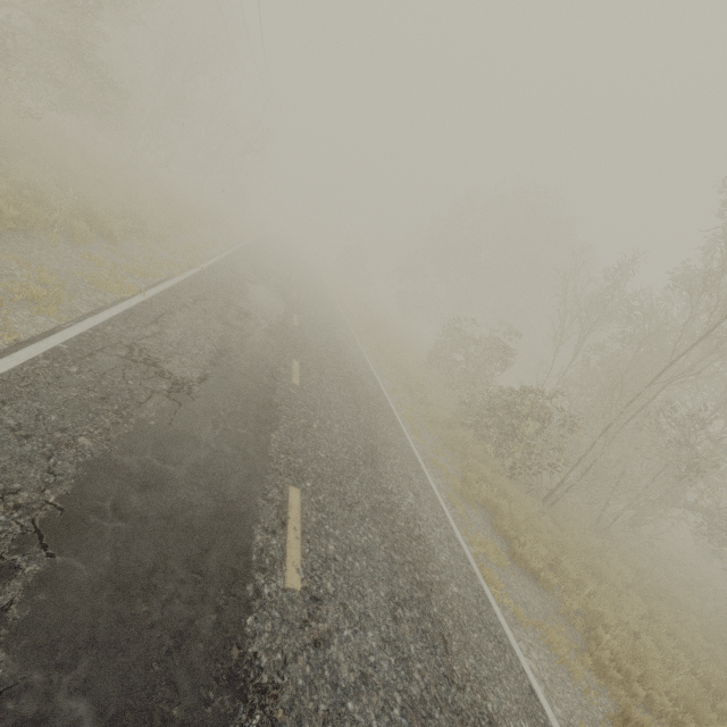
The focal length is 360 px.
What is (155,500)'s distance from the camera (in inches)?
142

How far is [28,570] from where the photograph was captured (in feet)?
8.42

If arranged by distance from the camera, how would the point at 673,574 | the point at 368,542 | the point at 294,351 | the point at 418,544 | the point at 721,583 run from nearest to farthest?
the point at 368,542 < the point at 418,544 < the point at 294,351 < the point at 673,574 < the point at 721,583

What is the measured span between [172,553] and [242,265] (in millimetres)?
15522

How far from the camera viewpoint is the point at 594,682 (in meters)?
5.76

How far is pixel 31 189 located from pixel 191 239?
6.97 metres

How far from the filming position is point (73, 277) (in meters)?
7.04

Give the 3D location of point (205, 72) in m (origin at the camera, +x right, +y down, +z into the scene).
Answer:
(-10.03, -18.44, 23.00)

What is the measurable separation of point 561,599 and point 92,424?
8.98 metres

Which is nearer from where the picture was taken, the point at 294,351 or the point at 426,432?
the point at 294,351

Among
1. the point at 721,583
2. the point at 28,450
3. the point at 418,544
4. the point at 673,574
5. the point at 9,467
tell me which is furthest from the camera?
the point at 721,583

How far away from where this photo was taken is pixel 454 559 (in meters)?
6.05

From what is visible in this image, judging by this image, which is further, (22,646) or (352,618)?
(352,618)

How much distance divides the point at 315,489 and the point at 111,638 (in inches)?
117

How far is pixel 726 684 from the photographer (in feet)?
24.0

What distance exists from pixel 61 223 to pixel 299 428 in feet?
25.0

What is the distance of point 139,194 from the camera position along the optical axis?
632 inches

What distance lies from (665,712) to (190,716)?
794 cm

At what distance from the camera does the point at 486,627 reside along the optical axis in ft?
16.5

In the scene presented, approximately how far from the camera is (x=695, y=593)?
13391 millimetres

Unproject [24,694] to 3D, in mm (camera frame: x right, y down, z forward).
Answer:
(-1924, 1879, 2062)

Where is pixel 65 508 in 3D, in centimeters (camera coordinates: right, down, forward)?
(-252, 122, 307)

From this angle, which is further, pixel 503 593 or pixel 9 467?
pixel 503 593
